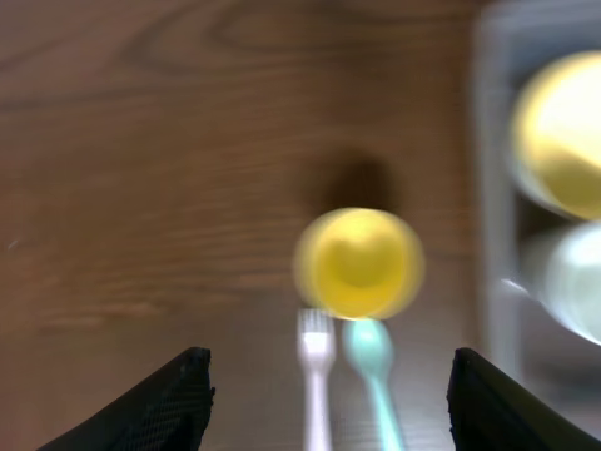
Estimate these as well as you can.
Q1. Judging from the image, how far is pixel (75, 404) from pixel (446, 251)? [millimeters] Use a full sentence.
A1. The real-world distance between pixel (75, 404) and pixel (446, 251) is approximately 372 mm.

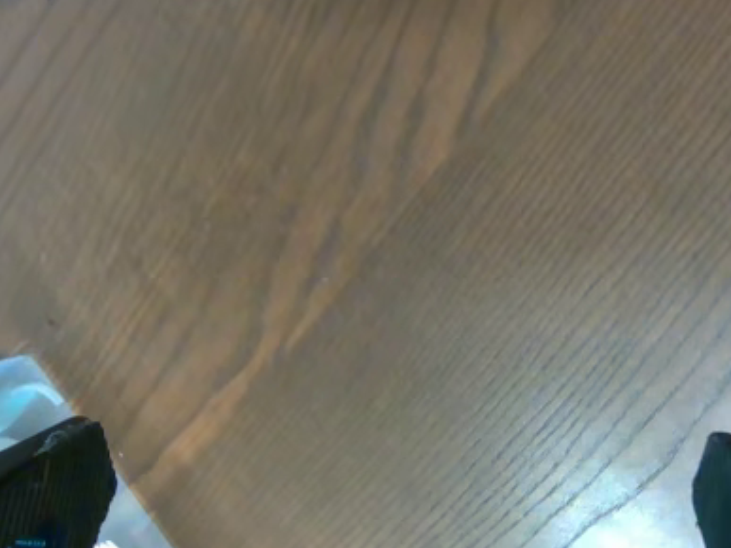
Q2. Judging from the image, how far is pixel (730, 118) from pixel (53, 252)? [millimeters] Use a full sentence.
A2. The real-world distance between pixel (730, 118) and pixel (53, 252) is approximately 363 mm.

